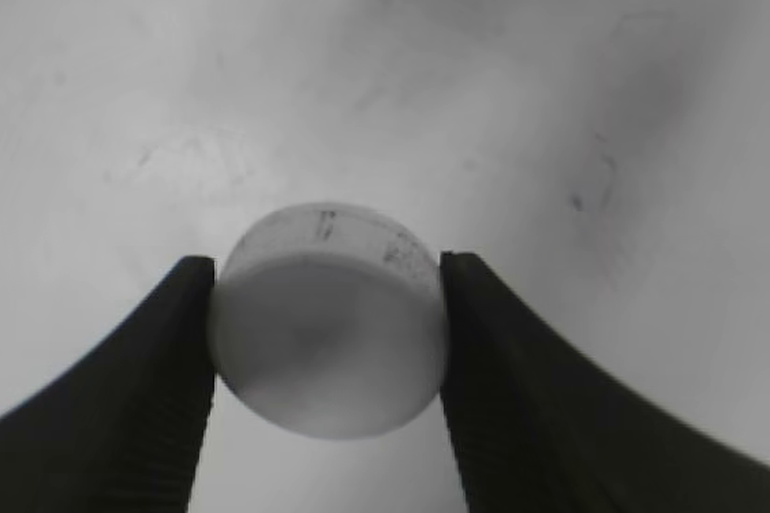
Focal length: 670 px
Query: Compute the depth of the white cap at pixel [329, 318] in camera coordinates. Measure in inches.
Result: 3.9 inches
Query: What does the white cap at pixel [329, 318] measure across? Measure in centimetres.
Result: 3.6 centimetres
